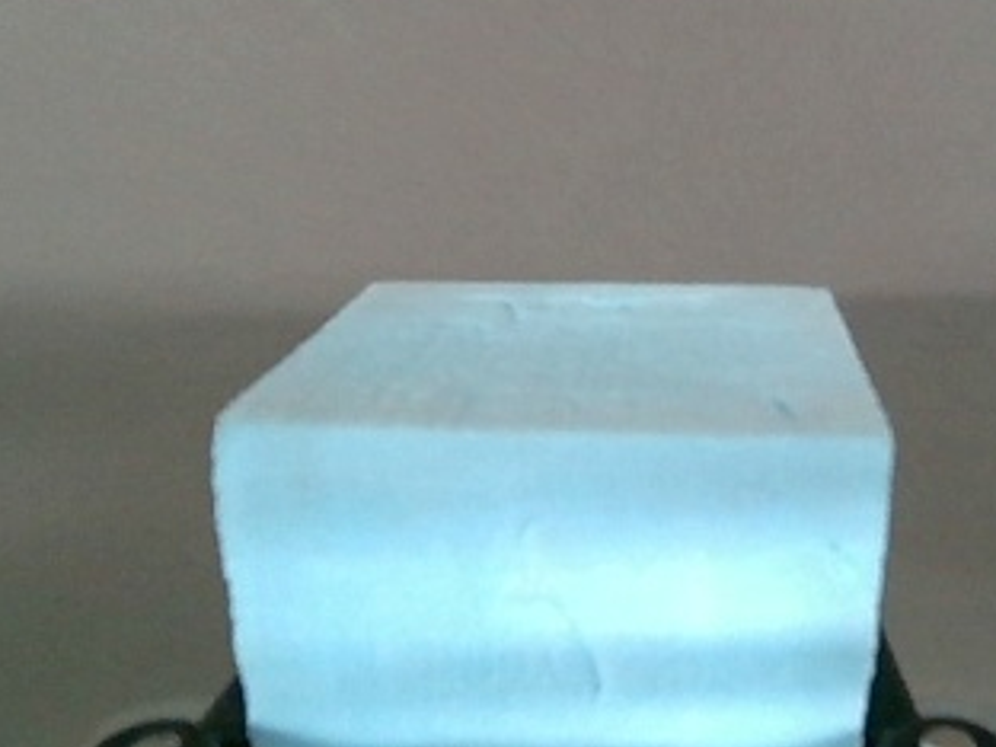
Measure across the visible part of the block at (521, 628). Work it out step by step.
Real span ≈ 5.4 cm
Opposite edges: (234, 628), (876, 628)
Apparent span = 876 - 234 = 642 px
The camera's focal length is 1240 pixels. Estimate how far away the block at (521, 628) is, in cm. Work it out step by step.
Distance from the camera = focal length · real span / apparent span = 1240 · 5.4 / 642 = 10.4 cm
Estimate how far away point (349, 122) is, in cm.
26.2
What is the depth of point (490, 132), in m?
0.261
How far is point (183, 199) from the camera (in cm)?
26.7
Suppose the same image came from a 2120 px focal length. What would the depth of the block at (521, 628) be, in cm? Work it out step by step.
Distance from the camera = focal length · real span / apparent span = 2120 · 5.4 / 642 = 17.8 cm
